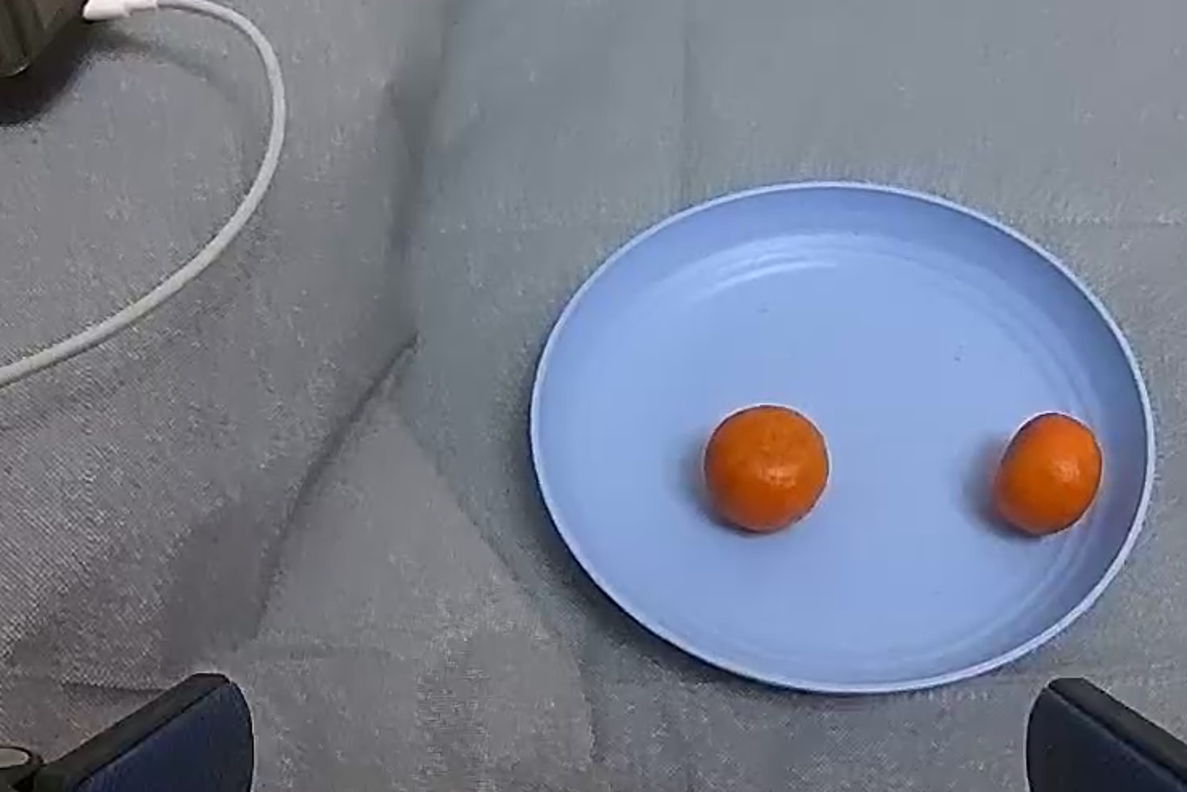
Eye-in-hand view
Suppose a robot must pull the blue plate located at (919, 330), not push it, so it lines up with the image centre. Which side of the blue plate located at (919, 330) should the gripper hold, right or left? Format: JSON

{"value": "left"}

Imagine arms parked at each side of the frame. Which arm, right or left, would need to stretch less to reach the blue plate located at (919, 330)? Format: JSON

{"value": "right"}

